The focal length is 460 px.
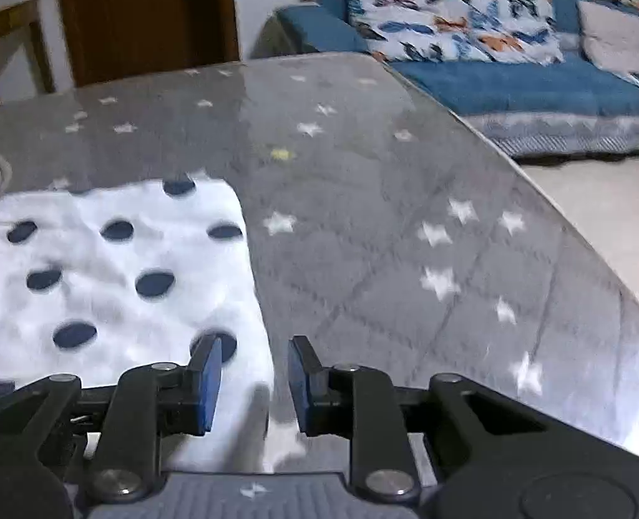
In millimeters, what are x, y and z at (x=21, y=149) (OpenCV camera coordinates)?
(-325, -121, 425)

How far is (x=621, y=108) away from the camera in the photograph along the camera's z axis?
5.588 feet

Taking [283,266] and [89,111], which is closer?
[283,266]

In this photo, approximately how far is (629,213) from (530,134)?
523 millimetres

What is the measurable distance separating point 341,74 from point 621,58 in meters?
2.435

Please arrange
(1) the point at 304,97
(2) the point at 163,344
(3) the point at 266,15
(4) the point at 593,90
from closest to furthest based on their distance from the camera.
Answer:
(2) the point at 163,344
(1) the point at 304,97
(4) the point at 593,90
(3) the point at 266,15

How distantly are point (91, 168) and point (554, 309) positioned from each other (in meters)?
0.383

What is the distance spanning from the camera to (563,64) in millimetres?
2014

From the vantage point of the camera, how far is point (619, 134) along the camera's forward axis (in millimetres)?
1765

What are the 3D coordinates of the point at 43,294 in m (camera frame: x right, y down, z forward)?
(-0.141, 0.020, 0.209)

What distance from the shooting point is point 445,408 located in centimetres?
8.3

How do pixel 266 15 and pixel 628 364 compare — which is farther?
pixel 266 15

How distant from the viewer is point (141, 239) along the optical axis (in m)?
0.248

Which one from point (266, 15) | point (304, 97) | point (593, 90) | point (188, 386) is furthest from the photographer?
point (266, 15)

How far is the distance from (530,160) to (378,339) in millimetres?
1932

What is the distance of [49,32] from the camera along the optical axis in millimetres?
1816

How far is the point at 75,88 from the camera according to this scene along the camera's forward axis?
58.4cm

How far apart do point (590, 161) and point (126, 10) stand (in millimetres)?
2449

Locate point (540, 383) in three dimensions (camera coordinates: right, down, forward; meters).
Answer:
(0.109, 0.060, 0.203)

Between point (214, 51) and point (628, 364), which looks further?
point (214, 51)

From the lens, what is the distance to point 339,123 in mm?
445

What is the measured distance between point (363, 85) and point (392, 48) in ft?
4.774

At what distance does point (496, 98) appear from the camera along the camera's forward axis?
1.577 m
